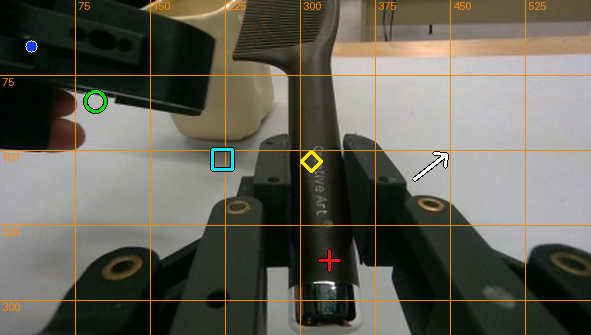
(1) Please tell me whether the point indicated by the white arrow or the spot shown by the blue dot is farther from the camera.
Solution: point indicated by the white arrow
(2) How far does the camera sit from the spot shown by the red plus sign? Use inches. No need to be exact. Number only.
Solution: 3
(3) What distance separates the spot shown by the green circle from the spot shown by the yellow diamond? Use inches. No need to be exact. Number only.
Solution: 16
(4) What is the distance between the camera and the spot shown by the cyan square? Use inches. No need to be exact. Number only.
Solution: 10
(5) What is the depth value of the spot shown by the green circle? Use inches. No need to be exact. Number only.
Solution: 15
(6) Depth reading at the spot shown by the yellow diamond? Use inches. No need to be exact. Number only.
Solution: 4
